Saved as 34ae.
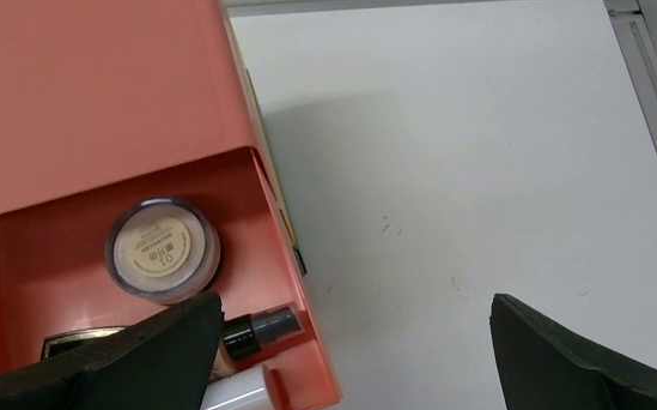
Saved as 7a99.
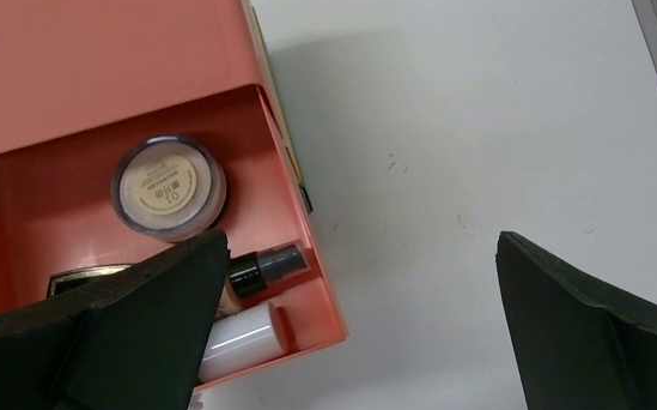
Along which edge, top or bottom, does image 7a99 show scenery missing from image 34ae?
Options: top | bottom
bottom
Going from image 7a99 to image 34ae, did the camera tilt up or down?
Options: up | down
up
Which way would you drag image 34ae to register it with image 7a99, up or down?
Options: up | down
up
